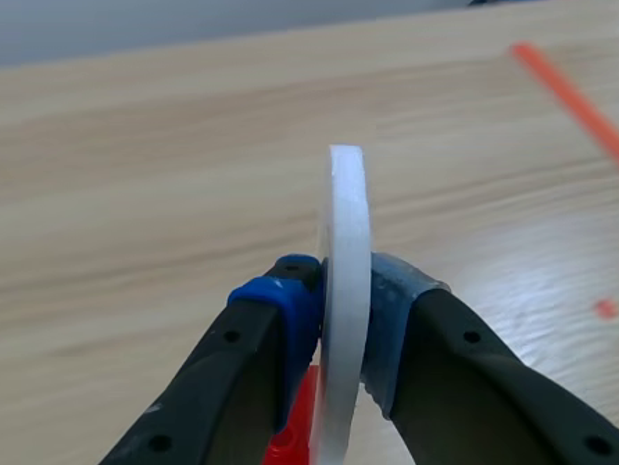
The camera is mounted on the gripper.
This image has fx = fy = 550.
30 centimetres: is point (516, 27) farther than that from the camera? Yes.
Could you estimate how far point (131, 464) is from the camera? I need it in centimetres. 6.1 centimetres.
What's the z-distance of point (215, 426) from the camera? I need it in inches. 2.7 inches.
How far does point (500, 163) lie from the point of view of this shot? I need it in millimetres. 342 millimetres.
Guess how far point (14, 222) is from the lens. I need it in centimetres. 29.5 centimetres.
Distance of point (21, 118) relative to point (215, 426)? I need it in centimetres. 35.2 centimetres.
